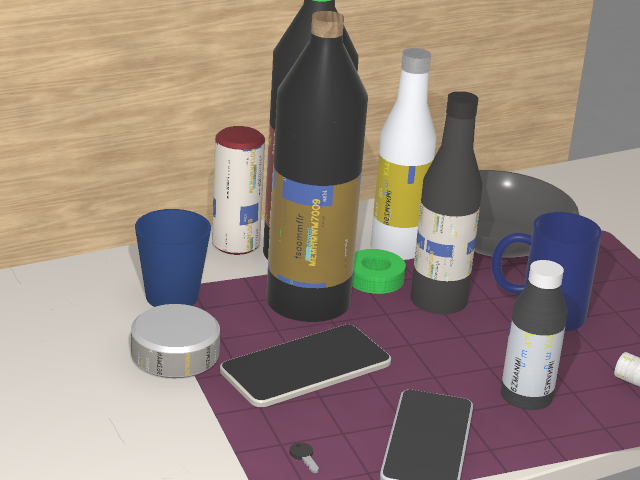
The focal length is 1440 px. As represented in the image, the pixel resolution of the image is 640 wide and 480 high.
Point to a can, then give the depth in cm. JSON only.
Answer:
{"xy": [238, 189], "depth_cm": 153.5}

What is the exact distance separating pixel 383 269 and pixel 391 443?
316 mm

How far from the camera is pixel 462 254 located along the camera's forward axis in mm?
1465

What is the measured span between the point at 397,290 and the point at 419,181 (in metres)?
0.120

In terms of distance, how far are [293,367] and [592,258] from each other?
325 mm

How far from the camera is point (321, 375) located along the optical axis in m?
1.369

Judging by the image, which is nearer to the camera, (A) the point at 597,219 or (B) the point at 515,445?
(B) the point at 515,445

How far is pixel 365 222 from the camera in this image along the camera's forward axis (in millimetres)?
1663

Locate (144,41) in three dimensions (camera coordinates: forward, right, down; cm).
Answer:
(175.0, -21.3, -24.1)

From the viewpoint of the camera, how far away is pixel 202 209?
1.905 m

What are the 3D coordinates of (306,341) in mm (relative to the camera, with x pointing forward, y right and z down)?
(1419, -13, 100)

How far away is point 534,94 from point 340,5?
37.7 centimetres

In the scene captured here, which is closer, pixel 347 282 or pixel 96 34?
pixel 347 282

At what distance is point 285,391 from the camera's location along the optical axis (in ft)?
4.403

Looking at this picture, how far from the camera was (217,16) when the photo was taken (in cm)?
178.2

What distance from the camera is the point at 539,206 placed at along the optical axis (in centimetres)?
167.6

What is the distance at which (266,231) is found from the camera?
1.562 meters

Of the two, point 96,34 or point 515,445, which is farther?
point 96,34
